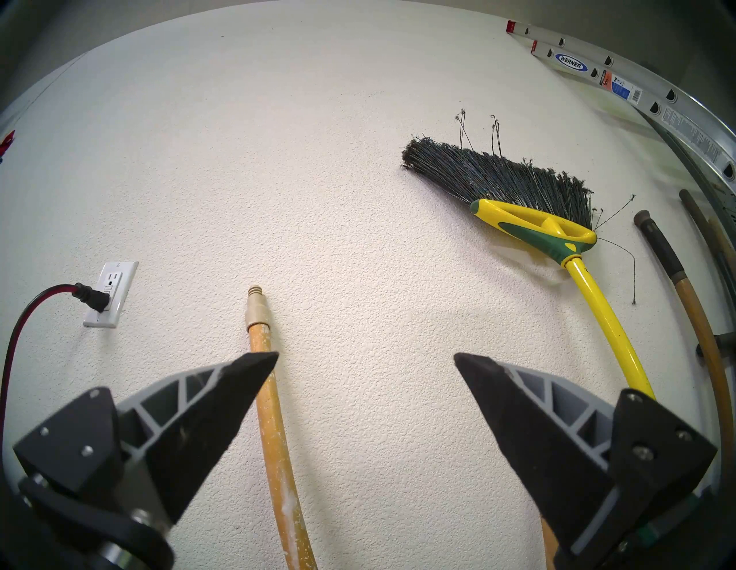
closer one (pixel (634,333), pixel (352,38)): pixel (634,333)
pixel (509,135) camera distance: 0.647 metres
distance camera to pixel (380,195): 0.509 metres
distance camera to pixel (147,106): 0.659 metres
